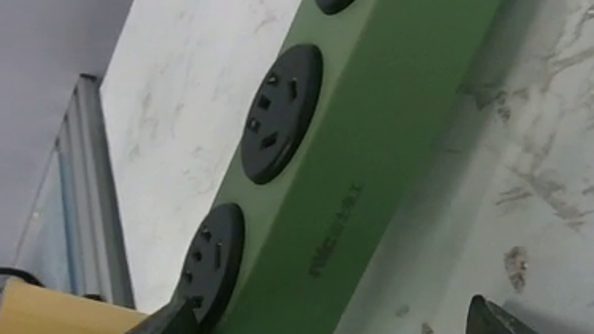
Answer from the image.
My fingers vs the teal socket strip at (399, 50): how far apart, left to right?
My estimate is 1.6 centimetres to the right.
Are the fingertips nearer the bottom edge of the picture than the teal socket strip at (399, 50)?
Yes.
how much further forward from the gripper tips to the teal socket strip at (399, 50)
Roughly 3.7 centimetres.
